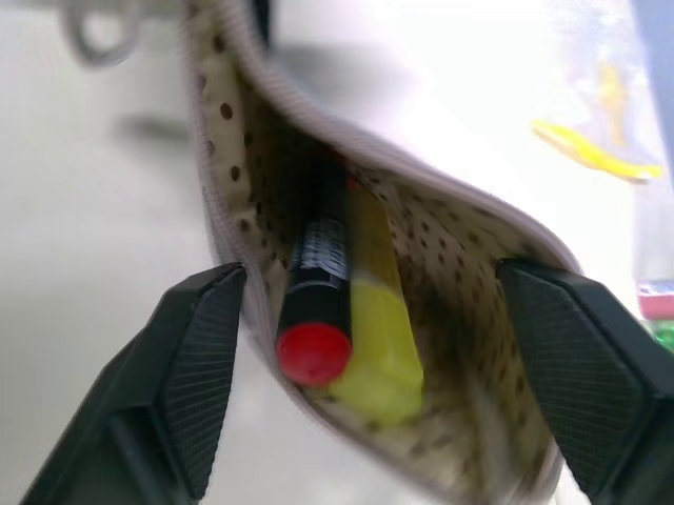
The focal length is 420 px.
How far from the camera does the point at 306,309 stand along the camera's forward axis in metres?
0.090

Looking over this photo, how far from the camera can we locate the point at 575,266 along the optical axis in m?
0.087

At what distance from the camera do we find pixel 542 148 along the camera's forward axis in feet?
1.151

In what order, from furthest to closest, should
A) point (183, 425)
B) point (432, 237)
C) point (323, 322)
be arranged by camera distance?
point (432, 237)
point (323, 322)
point (183, 425)

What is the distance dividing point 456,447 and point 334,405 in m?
0.038

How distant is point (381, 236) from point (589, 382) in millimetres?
73

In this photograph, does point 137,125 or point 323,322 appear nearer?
point 323,322

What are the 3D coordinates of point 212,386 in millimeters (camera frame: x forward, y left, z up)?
(77, 22, -25)

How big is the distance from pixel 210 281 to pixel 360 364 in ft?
0.130

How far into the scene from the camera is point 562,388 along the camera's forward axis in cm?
7.4

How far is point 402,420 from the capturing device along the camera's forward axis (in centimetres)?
10.1

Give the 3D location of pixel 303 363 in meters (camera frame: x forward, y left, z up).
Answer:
(0.085, 0.006, -0.023)

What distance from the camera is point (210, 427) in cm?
7.4

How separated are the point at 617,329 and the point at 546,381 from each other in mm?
19

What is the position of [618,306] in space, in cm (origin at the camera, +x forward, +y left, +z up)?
(7.2, -5.0, -1.0)

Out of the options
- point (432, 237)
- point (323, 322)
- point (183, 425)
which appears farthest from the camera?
point (432, 237)

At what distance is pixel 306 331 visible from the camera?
0.278ft

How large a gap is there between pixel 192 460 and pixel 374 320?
0.052 meters

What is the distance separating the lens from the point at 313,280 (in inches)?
3.97

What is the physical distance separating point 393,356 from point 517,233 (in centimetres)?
3.9

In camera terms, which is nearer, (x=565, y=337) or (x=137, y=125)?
(x=565, y=337)

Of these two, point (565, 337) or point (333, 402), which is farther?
point (333, 402)

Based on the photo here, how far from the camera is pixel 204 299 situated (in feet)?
0.256
